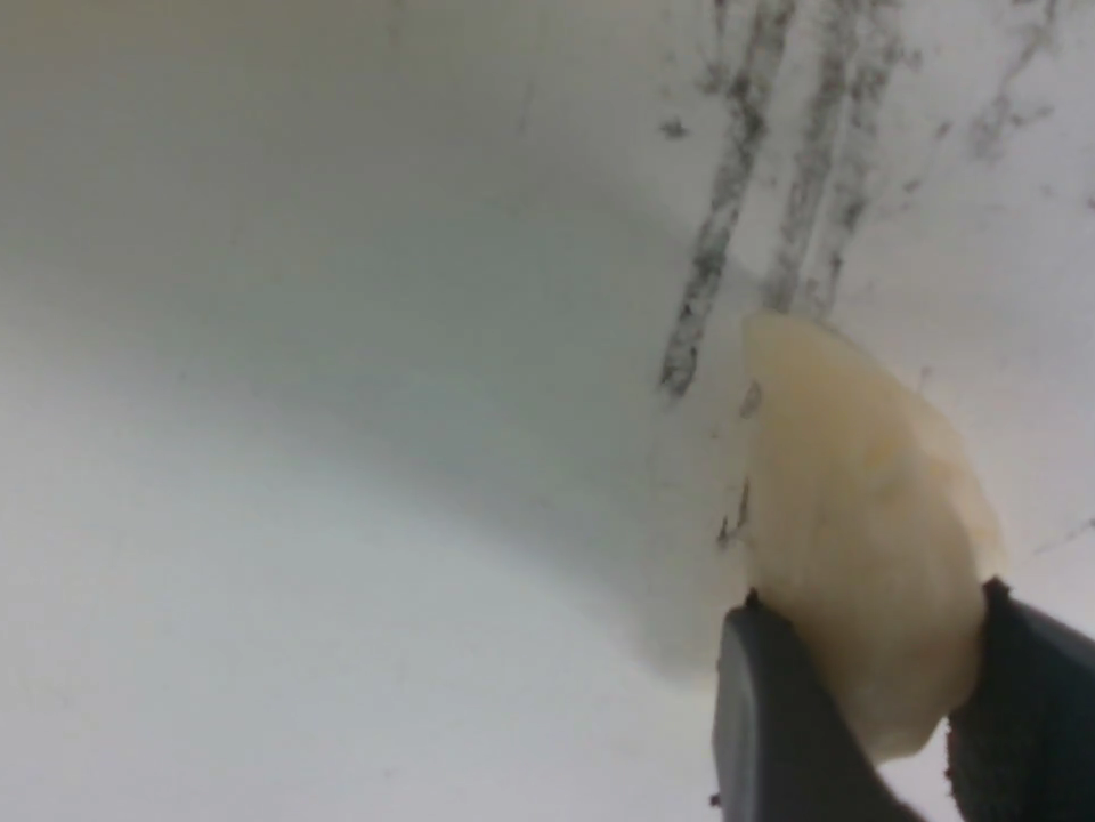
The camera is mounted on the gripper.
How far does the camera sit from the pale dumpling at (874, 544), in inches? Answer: 4.2 inches or so.
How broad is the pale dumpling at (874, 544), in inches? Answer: Roughly 1.0 inches.
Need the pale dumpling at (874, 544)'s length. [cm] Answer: I'd put the pale dumpling at (874, 544) at 4.3 centimeters.
